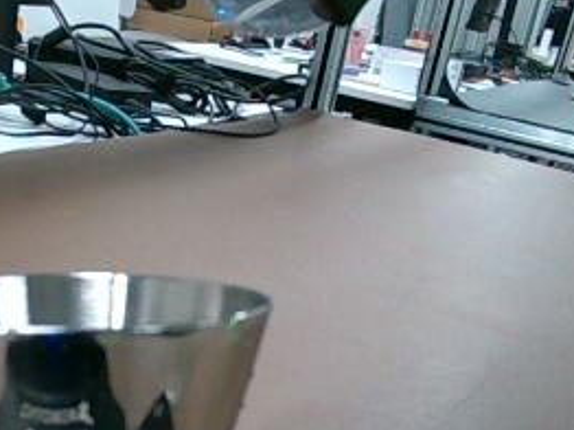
Pick the farther one: the spot at pixel (97, 233) or the spot at pixel (456, 119). Answer: The spot at pixel (456, 119).
Checking: how far is the spot at pixel (47, 213) from my camera right now? Give it in centimeters. Round it. Answer: 59 cm.
What is the depth value of the spot at pixel (393, 132)? Give it in centimeters. Round it. Answer: 136 cm.
I'm trying to figure out if the spot at pixel (299, 330) or the spot at pixel (274, 145) is closer to the camera. Which? Answer: The spot at pixel (299, 330).
